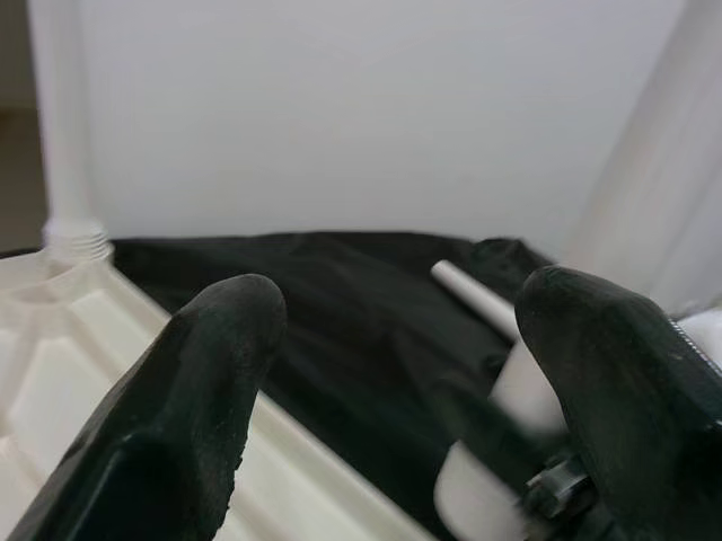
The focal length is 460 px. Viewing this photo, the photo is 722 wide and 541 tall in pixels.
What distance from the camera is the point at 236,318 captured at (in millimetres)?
78

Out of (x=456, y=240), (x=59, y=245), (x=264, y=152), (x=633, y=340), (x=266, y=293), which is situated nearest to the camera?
(x=633, y=340)

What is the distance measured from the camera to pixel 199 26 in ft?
1.330

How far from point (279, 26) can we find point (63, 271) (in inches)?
11.66

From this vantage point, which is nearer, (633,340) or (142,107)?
(633,340)

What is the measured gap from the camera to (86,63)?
362 millimetres

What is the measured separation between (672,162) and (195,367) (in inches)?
6.54

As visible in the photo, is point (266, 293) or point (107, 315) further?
point (107, 315)

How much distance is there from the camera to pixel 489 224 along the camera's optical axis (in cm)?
77.6

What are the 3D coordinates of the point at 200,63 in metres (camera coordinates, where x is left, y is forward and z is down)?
(0.154, 0.421, -0.194)

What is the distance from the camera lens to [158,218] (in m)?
0.456

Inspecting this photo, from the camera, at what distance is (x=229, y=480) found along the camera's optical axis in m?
0.074

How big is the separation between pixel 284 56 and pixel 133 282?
0.884 feet

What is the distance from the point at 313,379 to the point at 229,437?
336 millimetres

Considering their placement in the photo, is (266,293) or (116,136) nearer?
(266,293)

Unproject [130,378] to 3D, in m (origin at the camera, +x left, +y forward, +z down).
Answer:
(0.033, 0.064, 0.015)

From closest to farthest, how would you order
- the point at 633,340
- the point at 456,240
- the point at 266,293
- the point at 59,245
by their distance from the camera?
the point at 633,340 → the point at 266,293 → the point at 59,245 → the point at 456,240

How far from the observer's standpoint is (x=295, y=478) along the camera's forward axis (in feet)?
1.002

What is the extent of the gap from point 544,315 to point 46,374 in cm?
35.1

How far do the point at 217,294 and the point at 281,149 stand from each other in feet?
1.457

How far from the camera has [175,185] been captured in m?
0.452

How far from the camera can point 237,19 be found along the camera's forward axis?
419 mm

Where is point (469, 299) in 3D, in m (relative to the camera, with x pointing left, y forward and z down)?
(-0.139, 0.614, 0.036)
